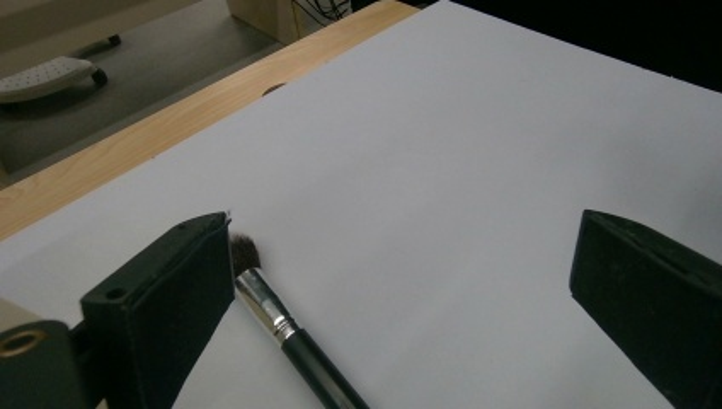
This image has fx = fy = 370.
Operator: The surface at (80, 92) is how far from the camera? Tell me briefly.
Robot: I'd estimate 1513 millimeters.
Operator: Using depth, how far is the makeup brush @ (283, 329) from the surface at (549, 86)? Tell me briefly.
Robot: ~322 millimeters
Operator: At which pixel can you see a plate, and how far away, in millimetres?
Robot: There isn't a plate in this view.
